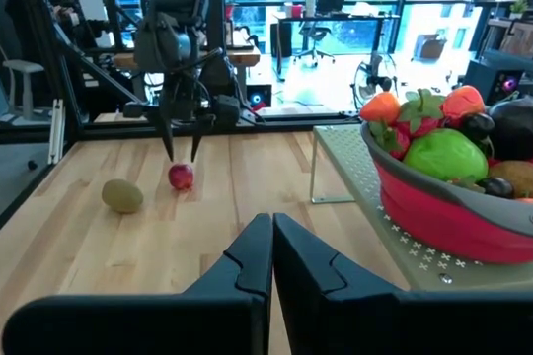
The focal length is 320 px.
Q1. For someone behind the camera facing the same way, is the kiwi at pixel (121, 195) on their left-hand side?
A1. yes

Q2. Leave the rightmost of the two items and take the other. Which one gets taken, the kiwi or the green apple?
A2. the kiwi

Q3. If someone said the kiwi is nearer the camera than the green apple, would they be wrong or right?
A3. wrong

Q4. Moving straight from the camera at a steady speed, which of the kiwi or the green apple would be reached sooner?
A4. the green apple

